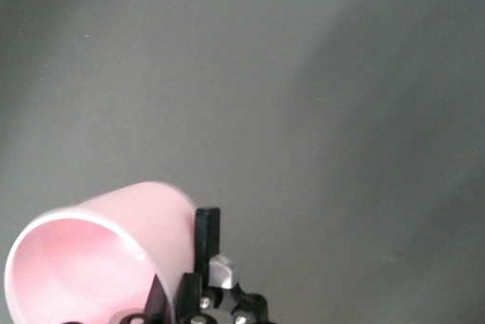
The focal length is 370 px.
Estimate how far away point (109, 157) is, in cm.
60.9
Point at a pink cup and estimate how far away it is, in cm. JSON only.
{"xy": [84, 263], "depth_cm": 20.2}
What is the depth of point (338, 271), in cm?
63.0
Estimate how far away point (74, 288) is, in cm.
19.3
